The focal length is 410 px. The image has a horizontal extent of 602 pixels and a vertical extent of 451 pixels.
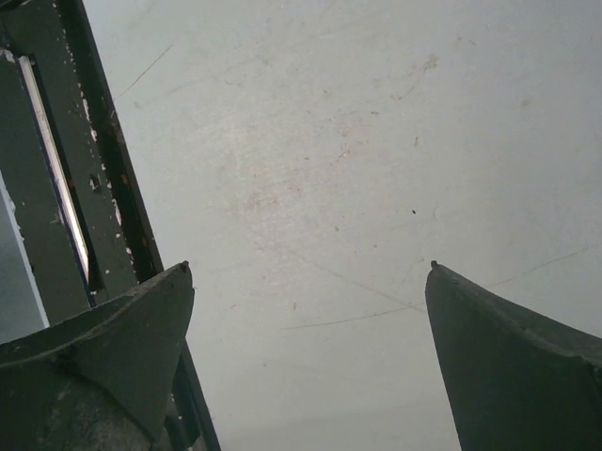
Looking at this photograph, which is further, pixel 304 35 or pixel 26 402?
pixel 304 35

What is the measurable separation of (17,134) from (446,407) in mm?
462

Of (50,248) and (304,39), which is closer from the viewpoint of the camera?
(304,39)

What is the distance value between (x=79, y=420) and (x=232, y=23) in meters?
0.320

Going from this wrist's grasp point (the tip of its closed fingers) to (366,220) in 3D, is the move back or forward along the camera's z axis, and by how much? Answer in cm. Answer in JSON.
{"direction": "forward", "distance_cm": 16.8}

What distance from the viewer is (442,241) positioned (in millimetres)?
302

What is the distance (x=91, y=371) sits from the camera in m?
0.080

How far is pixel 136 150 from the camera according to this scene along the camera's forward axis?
36.7 centimetres

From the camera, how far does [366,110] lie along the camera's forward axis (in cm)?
30.5

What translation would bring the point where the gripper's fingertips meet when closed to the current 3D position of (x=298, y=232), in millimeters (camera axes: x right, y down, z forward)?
(-4, -11, 185)

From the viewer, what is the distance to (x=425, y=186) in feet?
0.986

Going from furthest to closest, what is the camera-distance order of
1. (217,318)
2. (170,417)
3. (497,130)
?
(170,417)
(217,318)
(497,130)

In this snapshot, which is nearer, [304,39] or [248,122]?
[304,39]

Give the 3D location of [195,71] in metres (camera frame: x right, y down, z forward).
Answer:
(-0.088, -0.129, 0.341)

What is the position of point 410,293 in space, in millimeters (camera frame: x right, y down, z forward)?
(86, 53, 315)

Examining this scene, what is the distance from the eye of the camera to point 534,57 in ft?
0.880

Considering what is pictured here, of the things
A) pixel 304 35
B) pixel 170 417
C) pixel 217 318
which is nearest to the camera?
pixel 304 35

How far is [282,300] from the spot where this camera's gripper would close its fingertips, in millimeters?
204

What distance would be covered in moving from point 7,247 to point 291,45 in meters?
0.353

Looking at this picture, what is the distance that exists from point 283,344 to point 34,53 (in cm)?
35.4

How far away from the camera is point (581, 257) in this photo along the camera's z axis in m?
0.276

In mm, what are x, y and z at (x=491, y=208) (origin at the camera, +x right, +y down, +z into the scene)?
(138, -13, 289)

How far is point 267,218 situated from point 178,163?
0.094 meters

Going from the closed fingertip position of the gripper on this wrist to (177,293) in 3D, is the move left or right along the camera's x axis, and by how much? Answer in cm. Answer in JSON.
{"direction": "left", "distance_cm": 4.2}

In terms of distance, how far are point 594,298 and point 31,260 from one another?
0.498m

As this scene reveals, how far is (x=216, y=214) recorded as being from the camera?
0.354m

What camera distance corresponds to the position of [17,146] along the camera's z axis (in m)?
0.399
